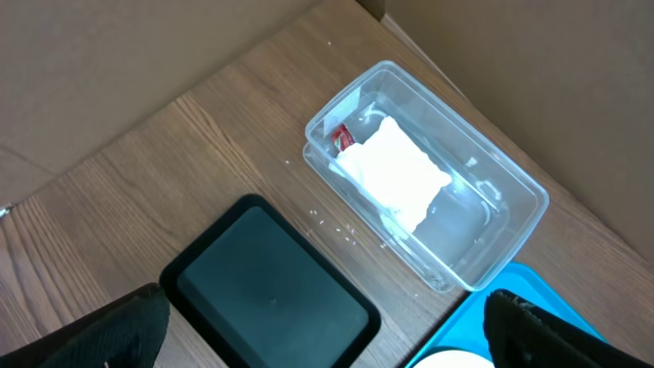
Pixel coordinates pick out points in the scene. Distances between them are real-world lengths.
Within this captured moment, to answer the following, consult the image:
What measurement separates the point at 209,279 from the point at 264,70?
1.223ft

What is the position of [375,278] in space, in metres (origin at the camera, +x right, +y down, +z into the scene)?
(0.072, 0.142, 0.506)

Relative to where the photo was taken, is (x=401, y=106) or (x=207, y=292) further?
(x=401, y=106)

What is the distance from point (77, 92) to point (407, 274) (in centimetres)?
53.1

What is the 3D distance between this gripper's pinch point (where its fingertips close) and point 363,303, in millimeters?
424

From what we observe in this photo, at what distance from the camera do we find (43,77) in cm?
39.3

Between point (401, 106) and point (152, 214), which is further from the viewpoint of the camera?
point (401, 106)

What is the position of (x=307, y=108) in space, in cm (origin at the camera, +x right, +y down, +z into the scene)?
(-3.8, -13.4, 58.7)

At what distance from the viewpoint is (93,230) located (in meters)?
0.498

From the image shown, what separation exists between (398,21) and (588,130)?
380 mm

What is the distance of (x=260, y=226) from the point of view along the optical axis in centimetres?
51.6

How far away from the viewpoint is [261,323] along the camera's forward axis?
473 millimetres

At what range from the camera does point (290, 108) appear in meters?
0.585

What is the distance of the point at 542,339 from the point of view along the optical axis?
0.071 meters

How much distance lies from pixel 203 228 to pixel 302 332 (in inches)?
8.47

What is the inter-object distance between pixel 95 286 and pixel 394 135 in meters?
0.510

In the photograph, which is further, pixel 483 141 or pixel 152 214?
pixel 152 214

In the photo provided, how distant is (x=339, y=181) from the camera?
1.720 feet

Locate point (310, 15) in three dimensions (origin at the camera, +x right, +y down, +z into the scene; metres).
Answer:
(-0.036, -0.333, 0.652)

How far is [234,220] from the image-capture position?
515 millimetres

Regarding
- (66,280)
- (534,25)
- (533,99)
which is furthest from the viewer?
(533,99)

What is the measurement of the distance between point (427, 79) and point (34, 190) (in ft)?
2.244

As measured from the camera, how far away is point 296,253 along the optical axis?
506mm

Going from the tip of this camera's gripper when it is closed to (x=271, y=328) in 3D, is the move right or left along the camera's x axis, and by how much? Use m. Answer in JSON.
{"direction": "left", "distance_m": 0.080}

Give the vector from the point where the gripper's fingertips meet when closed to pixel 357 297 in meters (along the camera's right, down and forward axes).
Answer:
(0.044, 0.134, 0.398)

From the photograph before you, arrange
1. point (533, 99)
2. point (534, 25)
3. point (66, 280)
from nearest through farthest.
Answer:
point (534, 25), point (66, 280), point (533, 99)

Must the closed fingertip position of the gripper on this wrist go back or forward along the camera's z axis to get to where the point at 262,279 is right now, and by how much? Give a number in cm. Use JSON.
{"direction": "forward", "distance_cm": 39.6}
